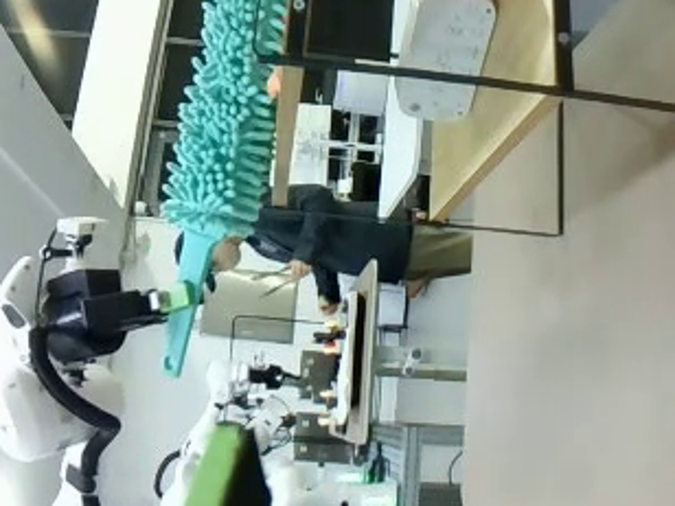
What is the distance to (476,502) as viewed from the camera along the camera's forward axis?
3.639ft

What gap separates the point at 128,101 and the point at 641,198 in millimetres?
4808

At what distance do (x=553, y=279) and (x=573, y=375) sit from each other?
0.417 ft

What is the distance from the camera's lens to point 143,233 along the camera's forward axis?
5.176m

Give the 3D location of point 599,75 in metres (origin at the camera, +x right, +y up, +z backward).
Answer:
(0.265, 0.178, -0.766)

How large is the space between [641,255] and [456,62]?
0.231 m

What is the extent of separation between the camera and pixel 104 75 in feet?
16.738

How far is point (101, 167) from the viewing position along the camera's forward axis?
506.4 centimetres

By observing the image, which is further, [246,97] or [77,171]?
[77,171]

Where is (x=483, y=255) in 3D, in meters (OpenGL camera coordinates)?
(0.220, -0.005, -1.197)

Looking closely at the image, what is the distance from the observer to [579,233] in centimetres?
80.5

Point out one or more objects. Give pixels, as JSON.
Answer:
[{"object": "shelf", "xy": [496, 95]}]

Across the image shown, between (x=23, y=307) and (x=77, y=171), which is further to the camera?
(x=77, y=171)

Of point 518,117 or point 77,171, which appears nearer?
point 518,117

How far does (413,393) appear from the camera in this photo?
3.261m

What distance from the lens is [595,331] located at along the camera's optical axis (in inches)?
29.52

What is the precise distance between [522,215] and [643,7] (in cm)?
37.8

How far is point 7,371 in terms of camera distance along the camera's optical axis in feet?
2.390
